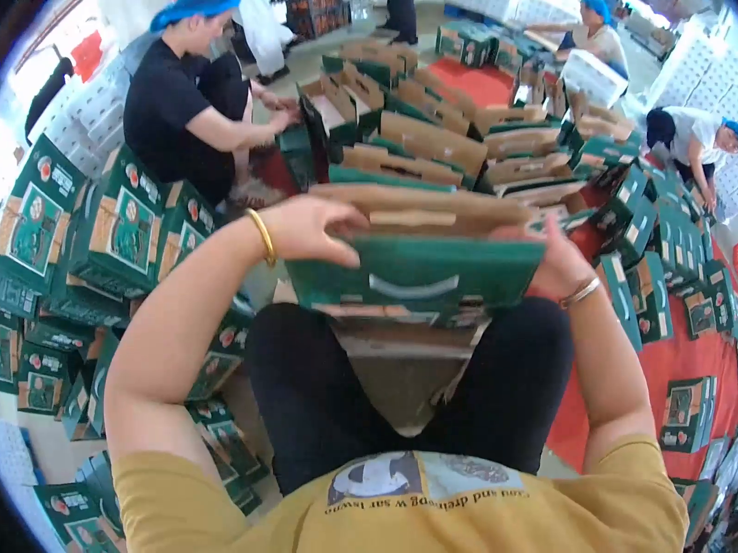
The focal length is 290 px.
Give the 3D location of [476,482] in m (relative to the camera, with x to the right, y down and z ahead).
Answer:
(0.096, 0.192, 0.200)

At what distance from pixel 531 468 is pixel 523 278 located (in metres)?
0.34

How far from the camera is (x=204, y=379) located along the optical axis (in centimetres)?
56.3

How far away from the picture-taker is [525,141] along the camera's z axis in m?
0.70

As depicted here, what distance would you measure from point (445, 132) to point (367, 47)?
0.55 meters

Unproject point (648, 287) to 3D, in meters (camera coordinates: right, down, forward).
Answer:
(0.965, 0.034, 0.628)

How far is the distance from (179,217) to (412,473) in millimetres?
768

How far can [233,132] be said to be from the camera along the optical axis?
0.62m

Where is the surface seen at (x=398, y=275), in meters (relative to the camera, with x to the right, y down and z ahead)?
(0.036, -0.001, 0.350)

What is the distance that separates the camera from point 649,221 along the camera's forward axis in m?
0.66

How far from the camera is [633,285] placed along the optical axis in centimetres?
68.4

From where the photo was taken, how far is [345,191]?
12.62 inches

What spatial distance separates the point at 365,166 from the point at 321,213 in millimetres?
471

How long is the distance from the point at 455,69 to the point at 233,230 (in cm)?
174.8

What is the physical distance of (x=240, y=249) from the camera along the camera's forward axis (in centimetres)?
25.6

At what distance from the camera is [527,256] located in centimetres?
31.7

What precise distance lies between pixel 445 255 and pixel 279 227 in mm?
193

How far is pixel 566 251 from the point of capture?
285mm
